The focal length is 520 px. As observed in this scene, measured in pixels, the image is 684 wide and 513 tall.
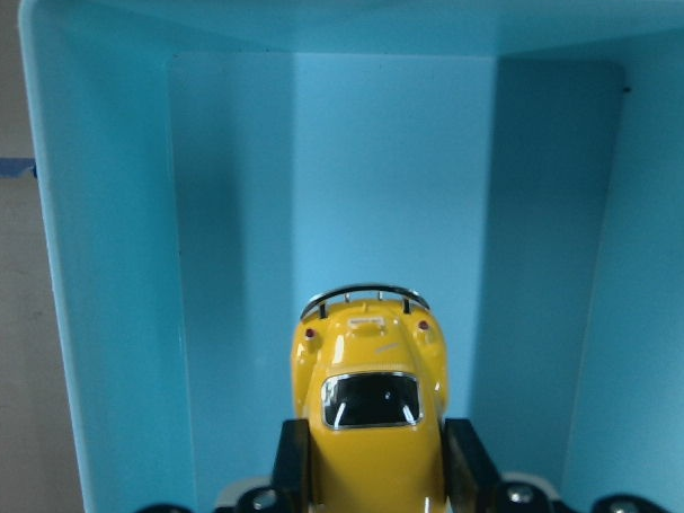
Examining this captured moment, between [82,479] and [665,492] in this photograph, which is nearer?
[82,479]

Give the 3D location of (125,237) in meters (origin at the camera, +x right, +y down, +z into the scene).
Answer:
(-0.091, -0.008, 0.218)

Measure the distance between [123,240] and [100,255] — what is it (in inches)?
0.66

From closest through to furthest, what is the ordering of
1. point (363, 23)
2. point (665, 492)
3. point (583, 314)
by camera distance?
point (363, 23) < point (665, 492) < point (583, 314)

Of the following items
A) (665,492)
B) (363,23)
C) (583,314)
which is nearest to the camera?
(363,23)

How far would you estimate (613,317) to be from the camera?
26.3 cm

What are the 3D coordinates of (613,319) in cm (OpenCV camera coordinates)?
(13.7, 3.2, 26.3)

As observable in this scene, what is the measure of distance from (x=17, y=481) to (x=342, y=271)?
0.796 ft

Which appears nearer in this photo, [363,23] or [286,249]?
[363,23]

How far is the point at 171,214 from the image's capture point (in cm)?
26.2

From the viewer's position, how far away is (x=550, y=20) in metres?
0.188

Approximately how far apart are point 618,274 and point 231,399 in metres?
0.214

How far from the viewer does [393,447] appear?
0.443ft

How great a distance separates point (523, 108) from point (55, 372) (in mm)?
291

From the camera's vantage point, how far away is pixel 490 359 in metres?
0.288

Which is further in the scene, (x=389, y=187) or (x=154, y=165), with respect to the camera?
(x=389, y=187)

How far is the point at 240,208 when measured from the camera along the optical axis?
266 millimetres

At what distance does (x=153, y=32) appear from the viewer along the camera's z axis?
0.683 ft

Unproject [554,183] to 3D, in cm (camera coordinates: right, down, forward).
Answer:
(10.7, -3.7, 26.3)

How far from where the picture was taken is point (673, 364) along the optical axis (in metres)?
0.228

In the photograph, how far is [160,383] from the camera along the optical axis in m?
0.256

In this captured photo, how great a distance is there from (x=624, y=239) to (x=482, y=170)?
0.076m

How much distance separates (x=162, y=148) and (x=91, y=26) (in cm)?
7.5
